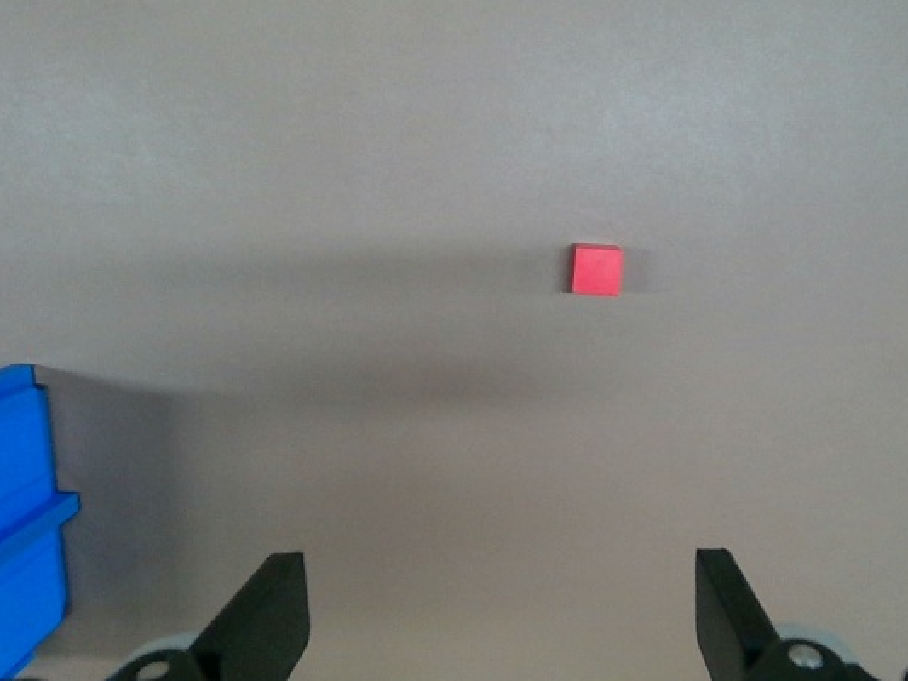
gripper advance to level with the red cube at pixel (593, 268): 343 mm
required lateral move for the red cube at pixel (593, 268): right
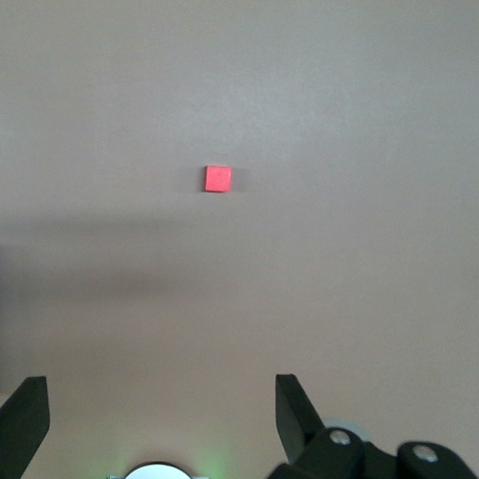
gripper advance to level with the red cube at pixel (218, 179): 408 mm
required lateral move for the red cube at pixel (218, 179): right
